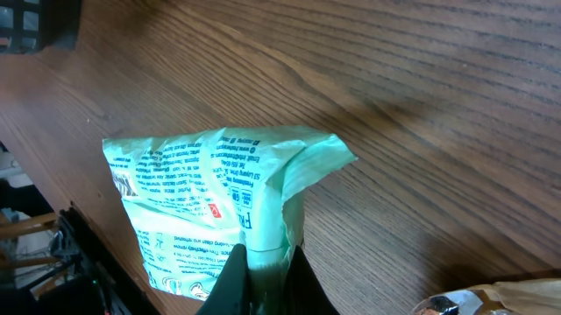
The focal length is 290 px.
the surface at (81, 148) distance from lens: 42.6 centimetres.
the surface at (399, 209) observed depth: 18.9 centimetres.
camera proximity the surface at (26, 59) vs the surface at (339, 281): The surface at (339, 281).
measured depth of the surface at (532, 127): 14.6 centimetres.
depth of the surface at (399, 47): 17.3 centimetres.
